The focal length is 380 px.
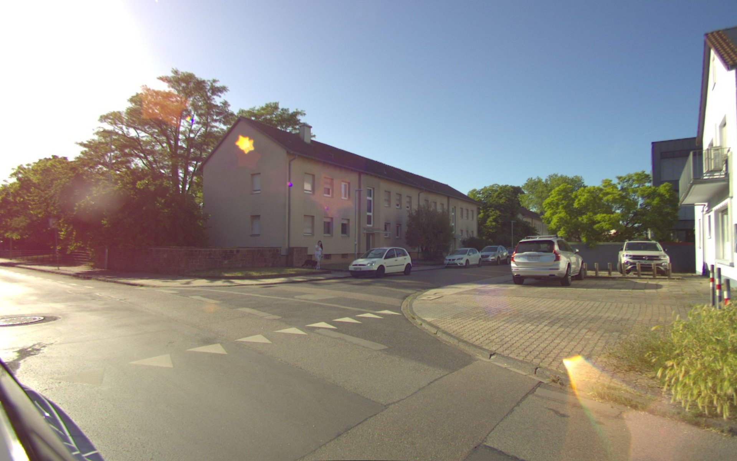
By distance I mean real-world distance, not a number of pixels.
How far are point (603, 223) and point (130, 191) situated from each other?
29.7 m

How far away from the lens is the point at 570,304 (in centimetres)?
929

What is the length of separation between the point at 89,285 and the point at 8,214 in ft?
116

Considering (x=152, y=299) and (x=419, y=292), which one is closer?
(x=152, y=299)

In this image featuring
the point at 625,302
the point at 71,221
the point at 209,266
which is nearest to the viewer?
the point at 625,302

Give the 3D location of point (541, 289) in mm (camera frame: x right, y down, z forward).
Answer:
(5895, 1950, 12670)

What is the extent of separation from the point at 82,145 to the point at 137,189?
13.8 meters

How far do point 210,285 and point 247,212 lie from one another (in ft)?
37.4

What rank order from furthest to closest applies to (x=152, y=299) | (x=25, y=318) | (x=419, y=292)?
(x=419, y=292) > (x=152, y=299) > (x=25, y=318)

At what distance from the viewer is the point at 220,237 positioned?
28.0 metres

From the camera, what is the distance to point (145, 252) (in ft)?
67.4

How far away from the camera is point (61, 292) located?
1296 cm

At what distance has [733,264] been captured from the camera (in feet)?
39.3

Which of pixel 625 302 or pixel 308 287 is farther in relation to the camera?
pixel 308 287

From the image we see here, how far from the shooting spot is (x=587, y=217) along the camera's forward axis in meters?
25.5

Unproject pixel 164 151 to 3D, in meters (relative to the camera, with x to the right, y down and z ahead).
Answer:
(-17.42, -6.59, 33.56)

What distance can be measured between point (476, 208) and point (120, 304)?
4937 cm

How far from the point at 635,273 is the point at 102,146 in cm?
3728

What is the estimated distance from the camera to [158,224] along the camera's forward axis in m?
22.2

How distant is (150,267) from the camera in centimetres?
2039

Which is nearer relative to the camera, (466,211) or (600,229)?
(600,229)

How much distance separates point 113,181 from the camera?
27282mm

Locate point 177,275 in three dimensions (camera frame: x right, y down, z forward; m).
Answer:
(-8.81, 2.13, 18.24)
